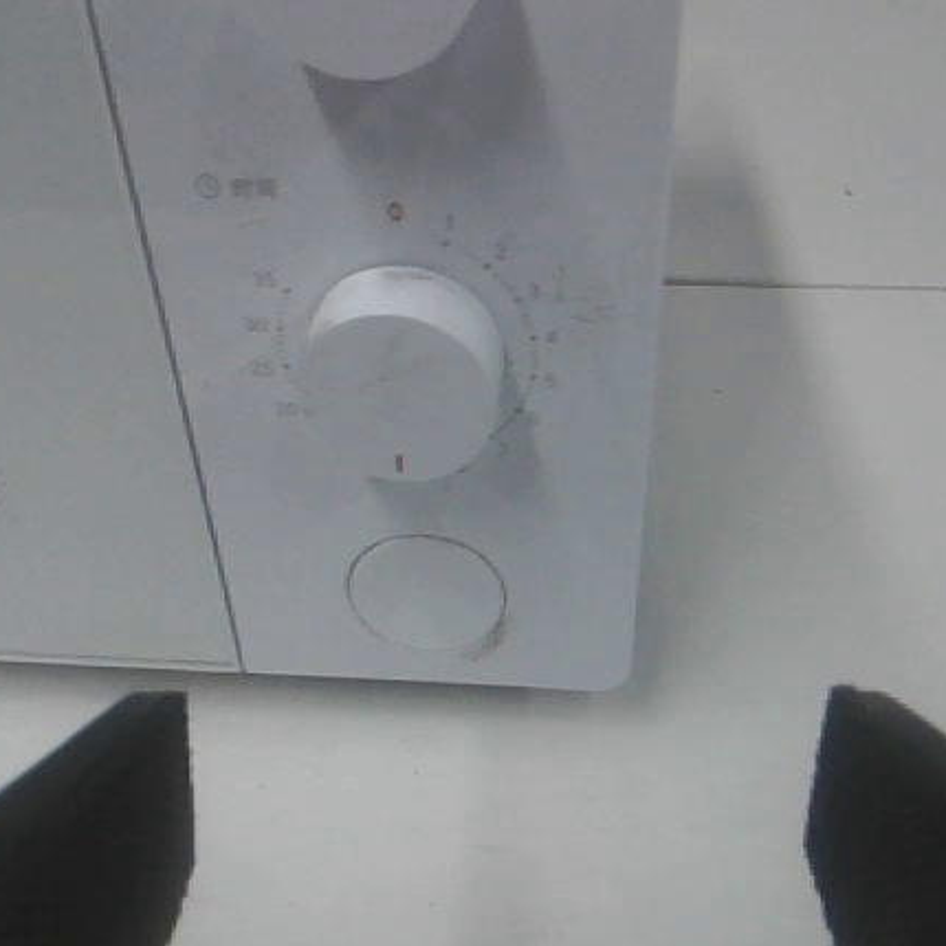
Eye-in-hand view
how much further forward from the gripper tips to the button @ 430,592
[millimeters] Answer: 120mm
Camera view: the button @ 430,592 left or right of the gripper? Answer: left
